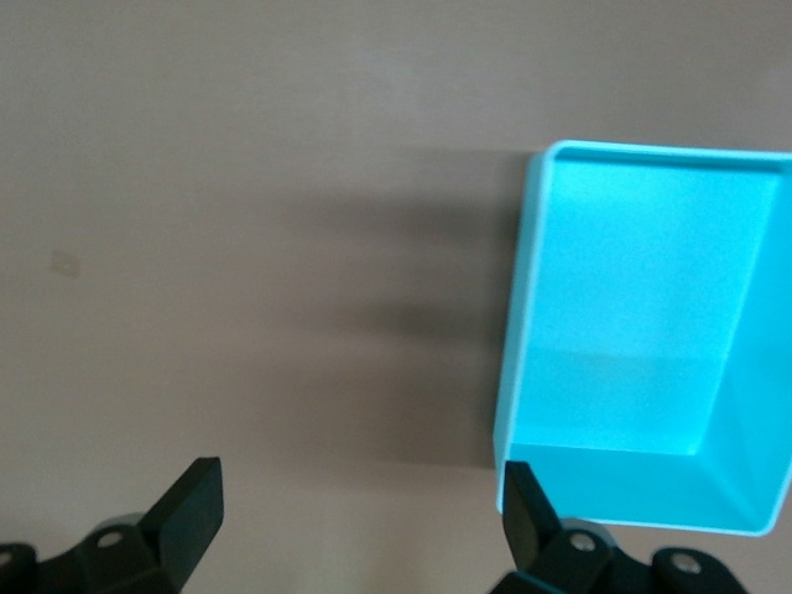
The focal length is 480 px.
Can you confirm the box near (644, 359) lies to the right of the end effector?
Yes.
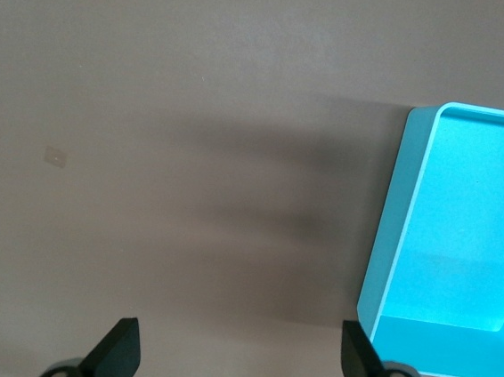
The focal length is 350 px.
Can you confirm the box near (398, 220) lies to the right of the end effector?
Yes.
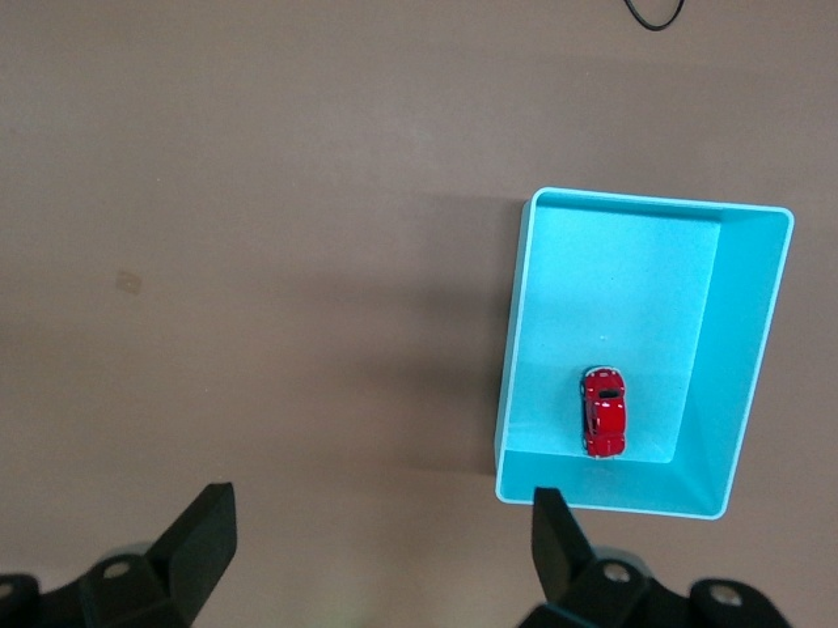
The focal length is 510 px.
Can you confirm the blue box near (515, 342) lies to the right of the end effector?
Yes.
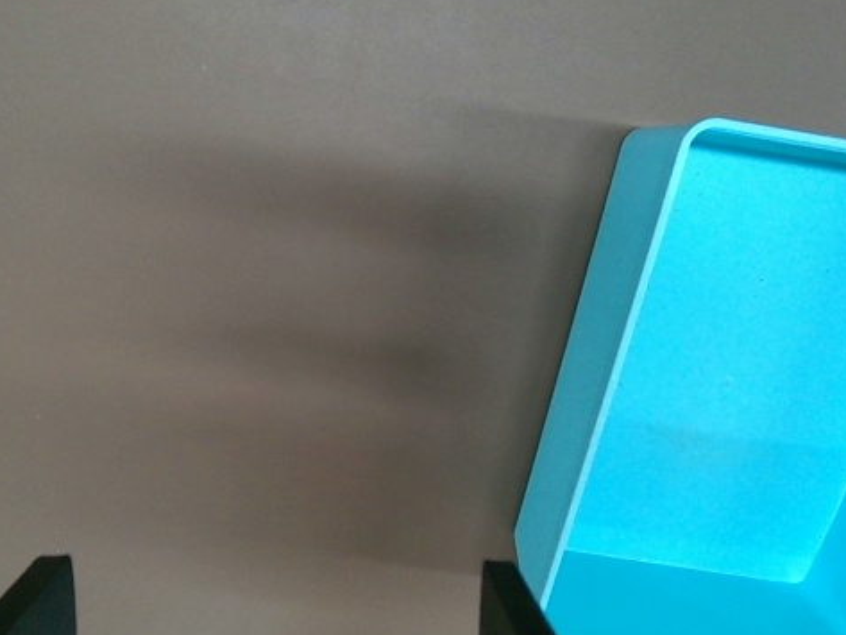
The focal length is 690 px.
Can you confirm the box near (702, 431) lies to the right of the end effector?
Yes.
